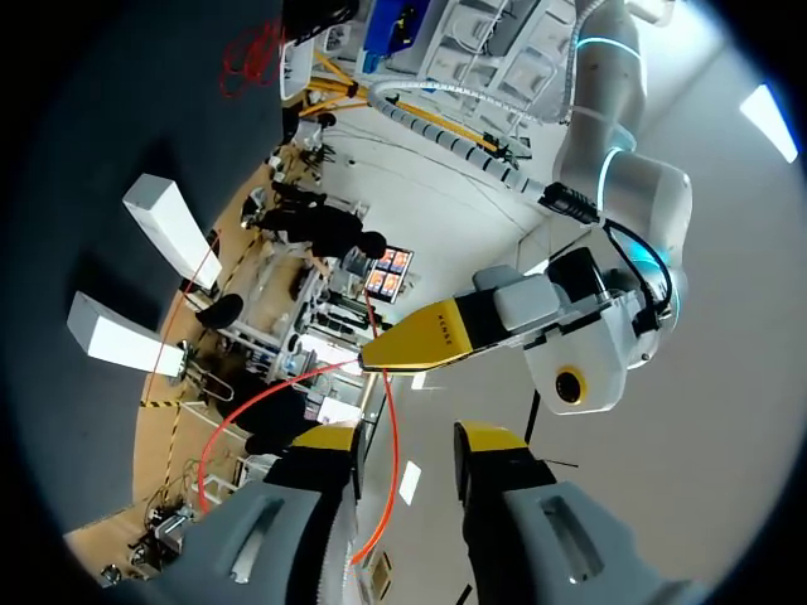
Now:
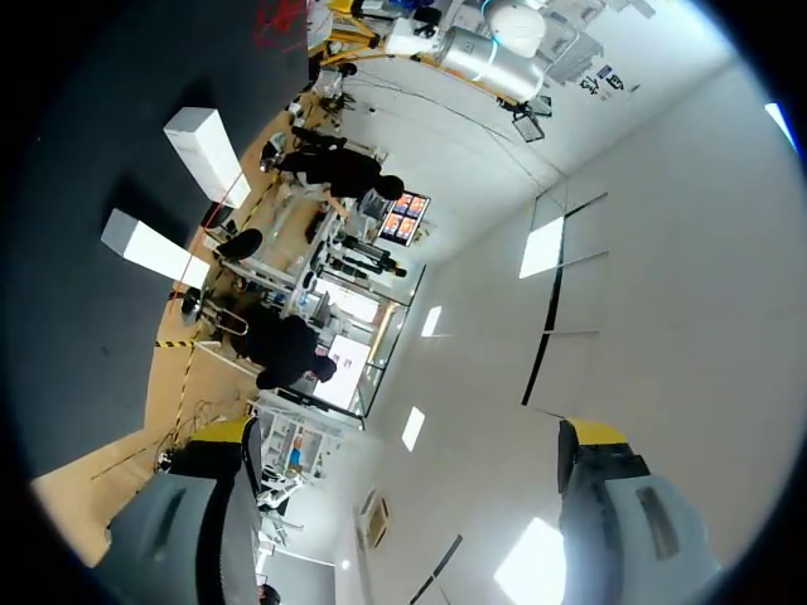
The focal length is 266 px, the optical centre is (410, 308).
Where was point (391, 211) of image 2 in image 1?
[374, 267]
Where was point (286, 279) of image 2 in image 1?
[271, 341]
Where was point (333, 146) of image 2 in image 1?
[313, 204]
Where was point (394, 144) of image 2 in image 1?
[375, 197]
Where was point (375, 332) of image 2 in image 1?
[364, 386]
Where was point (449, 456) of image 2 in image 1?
[450, 510]
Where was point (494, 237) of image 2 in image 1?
hidden
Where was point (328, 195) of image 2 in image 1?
[310, 255]
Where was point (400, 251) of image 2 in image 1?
[385, 307]
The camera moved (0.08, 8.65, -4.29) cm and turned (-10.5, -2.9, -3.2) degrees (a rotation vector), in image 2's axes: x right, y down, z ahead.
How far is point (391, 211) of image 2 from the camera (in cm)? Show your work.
Match in image 1: (374, 267)
Lens distortion: small
Corrected for the turn = (374, 267) rotated by (10.5, 2.9, 3.2) degrees = (390, 214)
Parallax in y = 214 - 211 = 3 px, too small to triangulate
Estimated depth: about 263.5 cm
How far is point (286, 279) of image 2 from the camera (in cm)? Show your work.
Match in image 1: (271, 341)
Lens distortion: too large to triangulate
Estimated depth: about 192.1 cm
